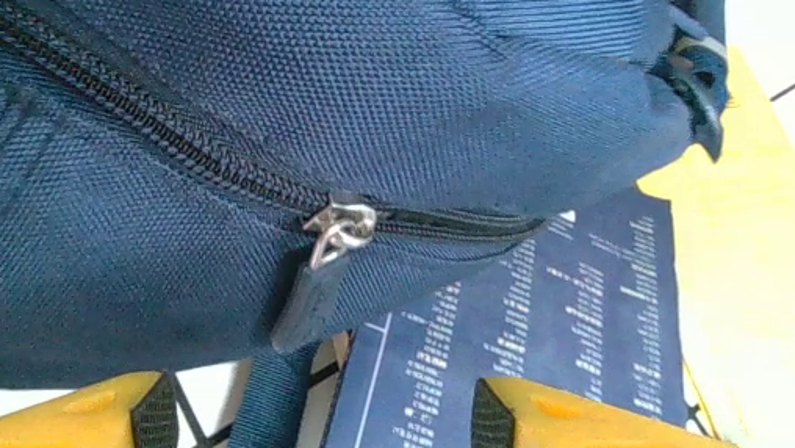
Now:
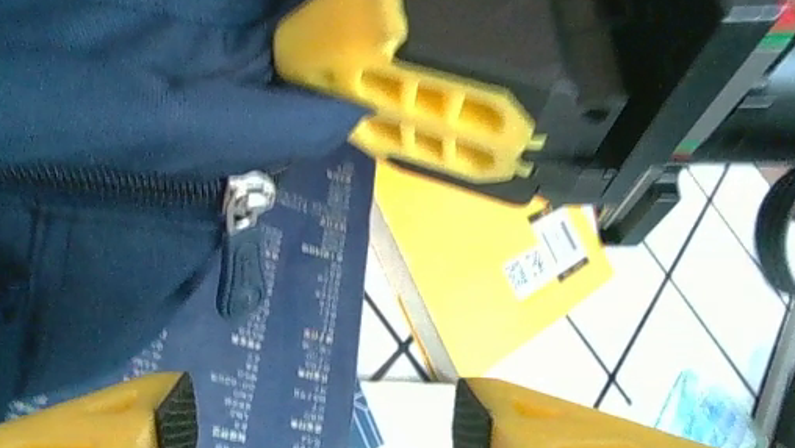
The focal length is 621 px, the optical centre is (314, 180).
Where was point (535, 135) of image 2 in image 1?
out of view
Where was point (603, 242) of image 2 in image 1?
out of view
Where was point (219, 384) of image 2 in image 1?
hidden
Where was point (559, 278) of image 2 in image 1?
out of view
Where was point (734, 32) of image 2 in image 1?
out of view
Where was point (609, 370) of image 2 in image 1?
out of view
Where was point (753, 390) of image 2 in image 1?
out of view
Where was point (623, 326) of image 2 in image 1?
out of view
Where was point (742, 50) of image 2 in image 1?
out of view
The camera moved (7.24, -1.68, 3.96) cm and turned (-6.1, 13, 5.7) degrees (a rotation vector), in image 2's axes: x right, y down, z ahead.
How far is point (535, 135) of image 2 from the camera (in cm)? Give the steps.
In image 1: out of view, so can't triangulate
Depth ≈ 13.7 cm
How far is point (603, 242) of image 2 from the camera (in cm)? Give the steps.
In image 1: out of view, so can't triangulate
Depth ≈ 18.5 cm
